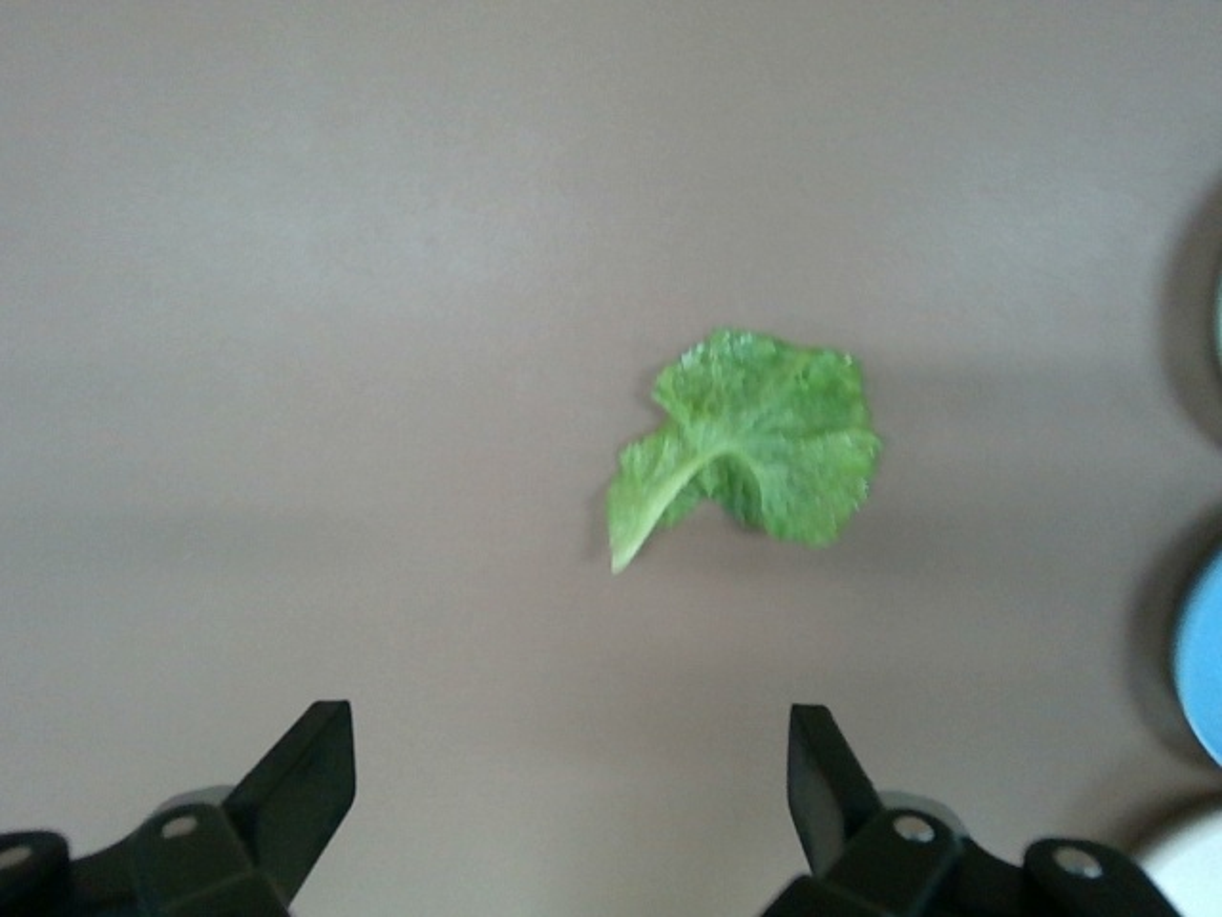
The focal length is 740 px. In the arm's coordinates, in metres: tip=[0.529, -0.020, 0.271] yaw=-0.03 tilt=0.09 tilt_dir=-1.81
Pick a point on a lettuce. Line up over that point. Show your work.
Lettuce: at (755, 449)
Where the gripper would land: (608, 492)
Error right in the image ≈ 0.081 m
Error up in the image ≈ 0.026 m
Image right, in the arm's axes = (cos(yaw), sin(yaw)) = (cos(-0.03), sin(-0.03)) = (1.000, -0.030)
Image up, in the arm's axes = (-sin(yaw), cos(yaw)) = (0.030, 1.000)
Move = error right × image right + error up × image up = 0.081 × (1.000, -0.030) + 0.026 × (0.030, 1.000) = (0.082, 0.024) m
New position = tip + move = (0.529, -0.020) + (0.082, 0.024) = (0.611, 0.004) m
Length of the move = √(0.082² + 0.024²) = 0.085 m
Lined up to begin with (within 0.02 m)? 0.085 ≥ 0.02, so no
